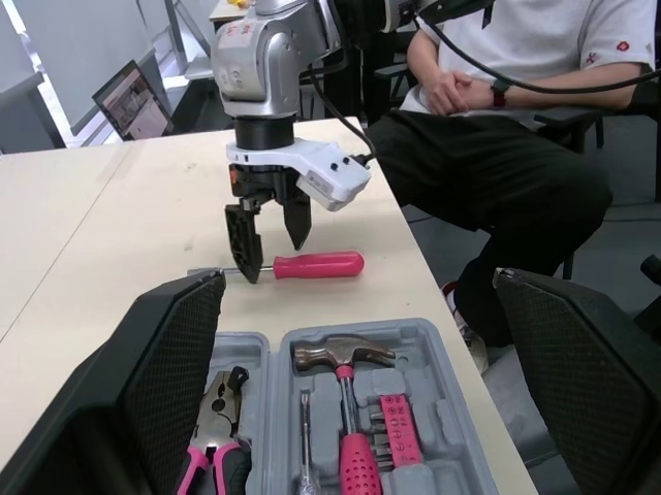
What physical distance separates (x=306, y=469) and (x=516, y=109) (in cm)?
95.1

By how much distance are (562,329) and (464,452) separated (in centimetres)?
20.0

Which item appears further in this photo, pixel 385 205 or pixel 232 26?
pixel 385 205

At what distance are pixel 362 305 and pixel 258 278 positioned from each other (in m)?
0.108

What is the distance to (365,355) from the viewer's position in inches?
11.93

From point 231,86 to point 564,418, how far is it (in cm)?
31.1

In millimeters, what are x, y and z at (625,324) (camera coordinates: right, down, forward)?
(48, 13, 66)

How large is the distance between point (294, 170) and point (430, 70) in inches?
32.38

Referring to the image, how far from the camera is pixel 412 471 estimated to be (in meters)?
0.228

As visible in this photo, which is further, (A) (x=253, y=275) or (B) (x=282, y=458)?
(A) (x=253, y=275)

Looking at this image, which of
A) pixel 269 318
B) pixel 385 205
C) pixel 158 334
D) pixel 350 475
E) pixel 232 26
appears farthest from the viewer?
pixel 385 205

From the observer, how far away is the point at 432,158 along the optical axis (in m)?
0.925

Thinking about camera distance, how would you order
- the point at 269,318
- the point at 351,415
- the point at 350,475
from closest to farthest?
the point at 350,475, the point at 351,415, the point at 269,318

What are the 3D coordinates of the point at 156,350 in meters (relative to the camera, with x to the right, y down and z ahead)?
(-0.028, 0.016, 0.064)

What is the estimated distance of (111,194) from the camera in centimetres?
58.0

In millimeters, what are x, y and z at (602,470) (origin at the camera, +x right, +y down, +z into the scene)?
(45, 37, 66)

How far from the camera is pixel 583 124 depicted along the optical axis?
3.074ft

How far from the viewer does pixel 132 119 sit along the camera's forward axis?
108.3 centimetres

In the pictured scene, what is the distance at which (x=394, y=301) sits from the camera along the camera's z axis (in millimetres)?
365

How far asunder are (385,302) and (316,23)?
239mm

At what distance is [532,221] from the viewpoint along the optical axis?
0.820 m

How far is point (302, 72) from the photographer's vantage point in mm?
338
